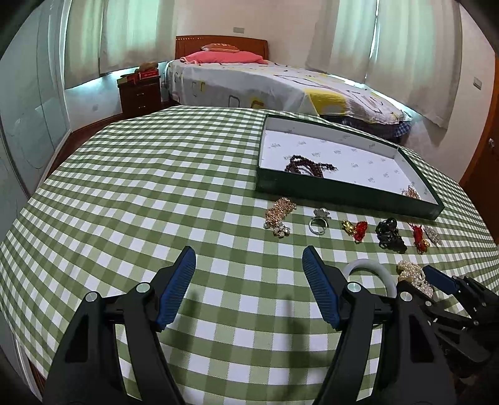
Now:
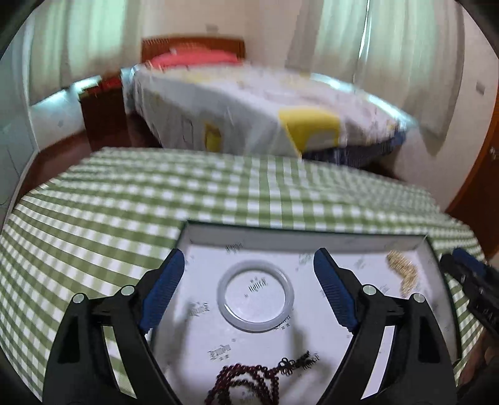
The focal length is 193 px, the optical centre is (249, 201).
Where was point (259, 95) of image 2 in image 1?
[290, 81]
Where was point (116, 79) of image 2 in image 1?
[153, 71]
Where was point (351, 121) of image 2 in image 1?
[356, 101]
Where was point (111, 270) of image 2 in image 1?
[222, 133]
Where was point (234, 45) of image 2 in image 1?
[259, 47]
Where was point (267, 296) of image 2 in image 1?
[308, 145]
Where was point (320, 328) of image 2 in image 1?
[336, 159]
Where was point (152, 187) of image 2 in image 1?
[236, 113]
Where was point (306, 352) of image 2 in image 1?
[331, 163]
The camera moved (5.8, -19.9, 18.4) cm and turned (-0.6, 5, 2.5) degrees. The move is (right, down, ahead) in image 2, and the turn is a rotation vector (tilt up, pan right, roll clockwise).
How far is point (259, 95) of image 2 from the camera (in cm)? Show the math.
Match in image 1: (290, 81)
Lens distortion: too large to triangulate
Depth ≈ 44.5 cm
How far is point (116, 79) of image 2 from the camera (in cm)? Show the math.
Match in image 1: (153, 71)
Lens distortion: too large to triangulate
Depth ≈ 119.9 cm
